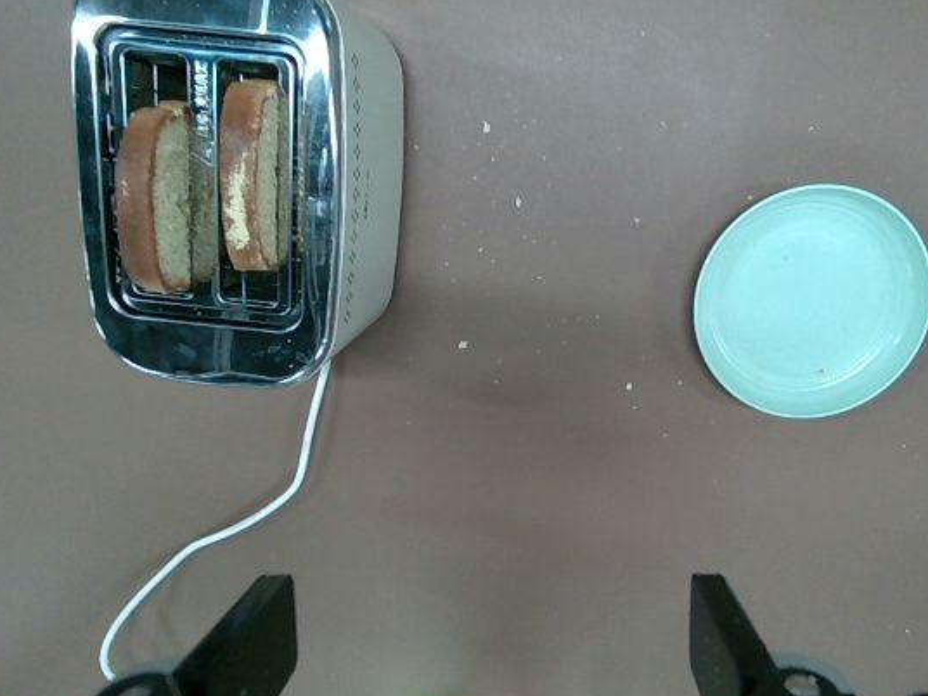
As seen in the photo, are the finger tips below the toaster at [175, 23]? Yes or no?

yes

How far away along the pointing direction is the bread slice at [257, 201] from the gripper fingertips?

196 millimeters

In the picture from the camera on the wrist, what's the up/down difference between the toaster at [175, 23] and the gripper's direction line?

up 213 millimeters

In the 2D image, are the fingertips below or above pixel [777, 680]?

above

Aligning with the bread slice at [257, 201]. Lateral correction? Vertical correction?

left 137 millimeters, up 115 millimeters

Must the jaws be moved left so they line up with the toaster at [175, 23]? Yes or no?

yes

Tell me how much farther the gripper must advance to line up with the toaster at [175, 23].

215 millimeters

